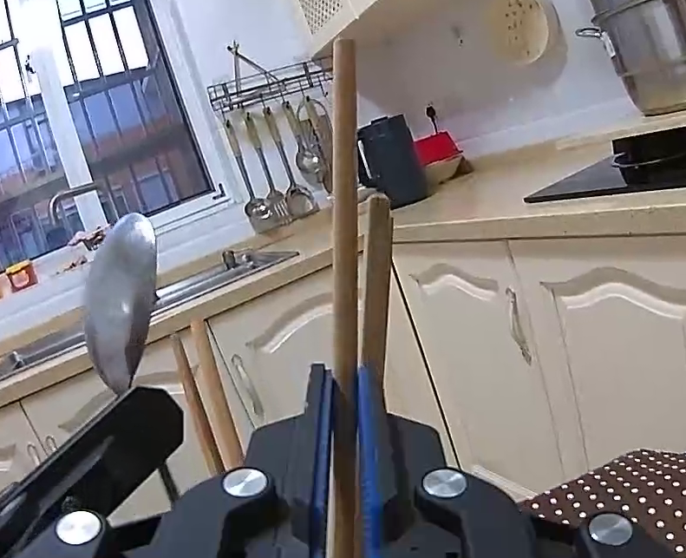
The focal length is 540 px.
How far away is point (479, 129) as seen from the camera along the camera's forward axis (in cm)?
161.6

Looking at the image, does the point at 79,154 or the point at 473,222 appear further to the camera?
the point at 79,154

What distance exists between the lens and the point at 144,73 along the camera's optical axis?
160.1 centimetres

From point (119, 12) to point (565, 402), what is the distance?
5.727 ft

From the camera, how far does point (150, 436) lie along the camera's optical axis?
0.119 metres

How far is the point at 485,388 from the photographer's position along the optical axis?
1077mm

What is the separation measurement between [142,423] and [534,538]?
9.1cm

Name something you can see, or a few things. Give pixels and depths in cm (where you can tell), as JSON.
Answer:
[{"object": "steel steamer pot", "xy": [679, 29], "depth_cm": 60.3}, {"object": "spoon", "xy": [120, 299], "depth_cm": 12.1}, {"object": "long wooden chopstick", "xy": [343, 193]}]

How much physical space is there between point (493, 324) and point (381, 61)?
3.971ft

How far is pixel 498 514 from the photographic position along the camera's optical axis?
0.236ft

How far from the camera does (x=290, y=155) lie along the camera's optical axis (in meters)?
1.704

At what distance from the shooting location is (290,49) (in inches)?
66.66

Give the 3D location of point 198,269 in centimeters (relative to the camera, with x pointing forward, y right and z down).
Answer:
(156.5, -43.3, -2.6)

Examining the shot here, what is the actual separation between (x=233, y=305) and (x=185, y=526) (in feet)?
3.369

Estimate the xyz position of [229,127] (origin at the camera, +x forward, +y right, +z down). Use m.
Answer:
(1.622, -0.361, -0.478)

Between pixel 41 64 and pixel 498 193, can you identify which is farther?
pixel 41 64

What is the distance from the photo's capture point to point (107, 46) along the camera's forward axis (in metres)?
1.542

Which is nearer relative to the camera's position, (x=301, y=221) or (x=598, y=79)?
(x=598, y=79)
